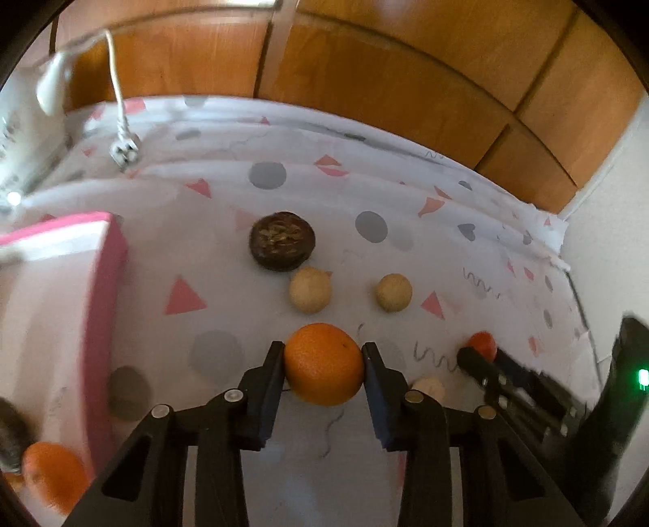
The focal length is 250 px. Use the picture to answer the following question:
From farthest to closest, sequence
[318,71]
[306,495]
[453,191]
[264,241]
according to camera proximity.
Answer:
1. [453,191]
2. [318,71]
3. [264,241]
4. [306,495]

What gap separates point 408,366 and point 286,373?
91 mm

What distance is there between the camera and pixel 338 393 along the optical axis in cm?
9.7

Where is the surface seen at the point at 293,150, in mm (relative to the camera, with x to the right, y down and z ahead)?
(-30, -138, 235)

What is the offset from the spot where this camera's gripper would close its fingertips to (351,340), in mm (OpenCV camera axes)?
(14, -8, -18)

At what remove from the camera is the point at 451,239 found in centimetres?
24.2

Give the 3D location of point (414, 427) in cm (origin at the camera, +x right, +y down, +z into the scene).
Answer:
(2.8, 4.4, 6.2)

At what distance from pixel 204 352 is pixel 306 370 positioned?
6.0 cm

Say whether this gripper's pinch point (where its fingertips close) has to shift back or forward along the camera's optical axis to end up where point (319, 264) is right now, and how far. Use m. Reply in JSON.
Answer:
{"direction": "forward", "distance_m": 0.045}

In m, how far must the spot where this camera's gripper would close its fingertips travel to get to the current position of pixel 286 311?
0.032

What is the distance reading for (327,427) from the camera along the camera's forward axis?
11.7 centimetres

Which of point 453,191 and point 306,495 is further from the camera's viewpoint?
point 453,191

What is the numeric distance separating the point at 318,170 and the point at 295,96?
0.548 ft

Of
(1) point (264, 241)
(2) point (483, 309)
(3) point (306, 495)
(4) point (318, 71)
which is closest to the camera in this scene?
(3) point (306, 495)

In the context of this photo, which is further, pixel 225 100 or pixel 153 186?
pixel 225 100

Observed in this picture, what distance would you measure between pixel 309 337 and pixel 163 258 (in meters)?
0.106

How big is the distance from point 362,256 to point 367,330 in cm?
6.1

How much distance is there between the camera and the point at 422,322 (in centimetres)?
17.7

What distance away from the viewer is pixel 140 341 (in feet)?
0.348

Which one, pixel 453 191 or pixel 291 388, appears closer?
pixel 291 388

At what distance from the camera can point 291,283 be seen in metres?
0.145

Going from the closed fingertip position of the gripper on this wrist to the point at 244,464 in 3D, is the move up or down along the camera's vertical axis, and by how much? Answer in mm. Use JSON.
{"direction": "down", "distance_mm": 55}

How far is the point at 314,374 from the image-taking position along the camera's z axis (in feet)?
0.317

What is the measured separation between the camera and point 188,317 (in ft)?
0.407

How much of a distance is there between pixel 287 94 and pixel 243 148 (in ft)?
0.399

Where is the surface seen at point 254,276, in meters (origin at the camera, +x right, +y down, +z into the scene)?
(-0.042, -0.003, 0.152)

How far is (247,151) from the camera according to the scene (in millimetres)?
216
